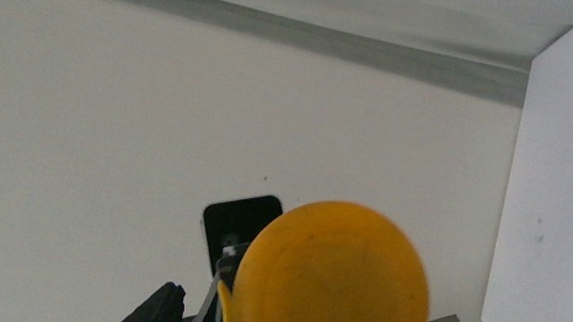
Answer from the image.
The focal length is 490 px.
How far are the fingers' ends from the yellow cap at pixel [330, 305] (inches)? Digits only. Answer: 0.6
